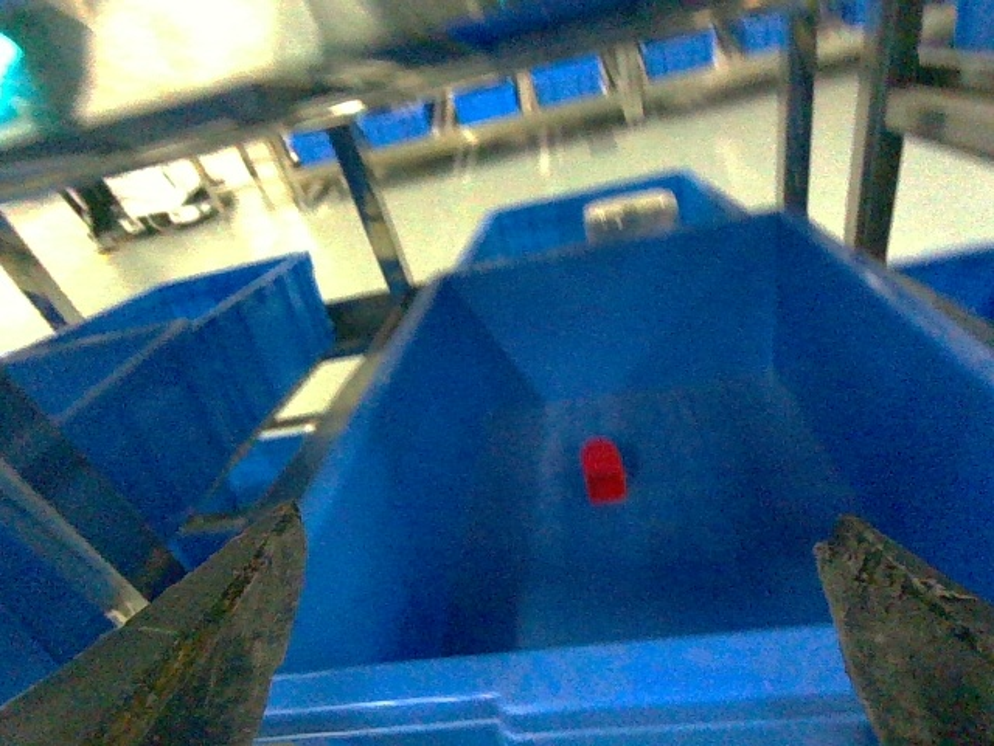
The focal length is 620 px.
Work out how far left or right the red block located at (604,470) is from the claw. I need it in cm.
Compared with the fingertips, the red block located at (604,470) sits off to the side by 6.7 cm to the right.
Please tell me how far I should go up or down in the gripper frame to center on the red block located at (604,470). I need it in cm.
The up/down move of the end effector in its own frame that lines it up with the red block located at (604,470) is 25.4 cm down.
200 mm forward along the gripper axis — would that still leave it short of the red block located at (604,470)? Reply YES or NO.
YES
